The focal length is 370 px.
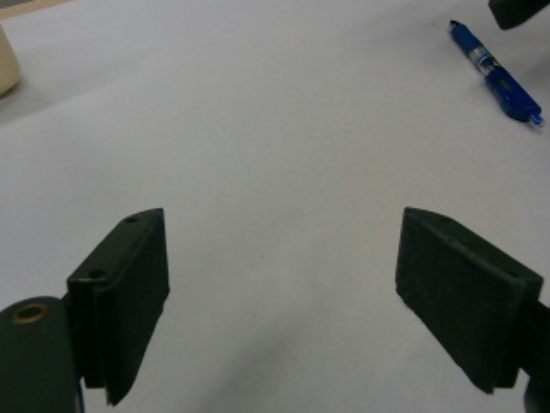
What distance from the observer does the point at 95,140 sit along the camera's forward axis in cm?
22.3

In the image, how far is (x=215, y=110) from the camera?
24.8cm

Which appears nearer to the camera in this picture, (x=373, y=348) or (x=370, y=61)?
(x=373, y=348)

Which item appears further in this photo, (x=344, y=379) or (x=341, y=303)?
(x=341, y=303)

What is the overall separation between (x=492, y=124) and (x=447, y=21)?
0.541 feet

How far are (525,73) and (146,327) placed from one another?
1.101ft

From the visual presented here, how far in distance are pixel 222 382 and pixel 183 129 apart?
155 mm

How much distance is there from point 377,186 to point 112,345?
16.7 centimetres

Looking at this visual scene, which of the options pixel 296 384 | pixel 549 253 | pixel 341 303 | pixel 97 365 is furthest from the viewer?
pixel 549 253

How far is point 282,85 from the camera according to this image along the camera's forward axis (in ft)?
0.897

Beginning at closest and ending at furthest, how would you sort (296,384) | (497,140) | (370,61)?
(296,384)
(497,140)
(370,61)

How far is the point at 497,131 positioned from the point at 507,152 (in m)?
0.021

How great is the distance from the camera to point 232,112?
0.814ft

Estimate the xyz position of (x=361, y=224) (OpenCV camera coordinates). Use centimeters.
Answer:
(4.3, 0.9, 18.8)

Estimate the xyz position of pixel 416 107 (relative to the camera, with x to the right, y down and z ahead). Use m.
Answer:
(0.096, -0.067, 0.260)

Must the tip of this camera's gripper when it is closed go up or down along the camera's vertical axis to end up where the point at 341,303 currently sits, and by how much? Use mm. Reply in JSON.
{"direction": "down", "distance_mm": 33}

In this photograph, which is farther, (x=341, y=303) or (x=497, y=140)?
(x=497, y=140)

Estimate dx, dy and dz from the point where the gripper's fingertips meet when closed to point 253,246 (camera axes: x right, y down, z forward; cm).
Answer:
(-1.3, 1.1, 6.2)

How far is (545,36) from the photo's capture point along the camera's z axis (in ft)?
1.129

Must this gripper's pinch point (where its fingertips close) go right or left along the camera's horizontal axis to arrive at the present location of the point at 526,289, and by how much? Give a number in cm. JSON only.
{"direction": "right", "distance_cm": 4.2}

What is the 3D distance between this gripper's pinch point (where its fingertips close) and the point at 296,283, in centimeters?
5.6

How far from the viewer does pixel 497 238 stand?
186 millimetres

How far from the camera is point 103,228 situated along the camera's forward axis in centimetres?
17.8

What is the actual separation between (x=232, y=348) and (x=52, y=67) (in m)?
0.265

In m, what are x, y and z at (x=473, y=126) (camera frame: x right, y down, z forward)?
(0.127, -0.051, 0.247)

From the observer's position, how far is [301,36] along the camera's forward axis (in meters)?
0.328

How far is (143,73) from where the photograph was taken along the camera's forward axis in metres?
0.278
